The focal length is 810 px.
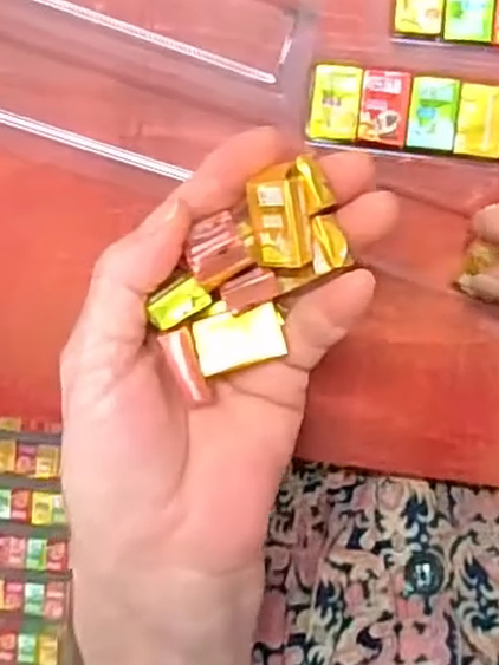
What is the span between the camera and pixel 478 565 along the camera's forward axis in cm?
31.4

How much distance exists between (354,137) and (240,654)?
0.548 ft

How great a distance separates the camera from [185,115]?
0.286 meters

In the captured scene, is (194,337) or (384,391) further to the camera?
(384,391)

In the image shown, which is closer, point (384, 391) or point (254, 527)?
point (254, 527)

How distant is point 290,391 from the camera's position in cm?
25.4

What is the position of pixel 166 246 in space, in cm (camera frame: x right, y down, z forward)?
(-2.3, -2.5, 23.0)

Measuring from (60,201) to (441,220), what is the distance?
0.139 metres

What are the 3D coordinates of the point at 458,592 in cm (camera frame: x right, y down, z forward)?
(7.9, 9.5, 31.6)

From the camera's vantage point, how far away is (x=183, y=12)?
0.278m

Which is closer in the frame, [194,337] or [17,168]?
[194,337]

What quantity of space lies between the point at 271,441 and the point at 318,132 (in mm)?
105

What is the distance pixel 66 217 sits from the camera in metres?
0.297

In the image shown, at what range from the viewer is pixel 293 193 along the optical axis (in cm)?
22.6

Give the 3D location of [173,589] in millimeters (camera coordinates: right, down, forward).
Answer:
(-20, 69, 238)

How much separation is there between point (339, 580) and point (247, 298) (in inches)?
5.57

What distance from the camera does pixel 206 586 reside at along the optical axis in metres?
0.242

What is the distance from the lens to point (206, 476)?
238 millimetres

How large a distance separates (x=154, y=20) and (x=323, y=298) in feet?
0.417

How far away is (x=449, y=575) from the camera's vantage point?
32.0 centimetres

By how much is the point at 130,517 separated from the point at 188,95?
144 millimetres
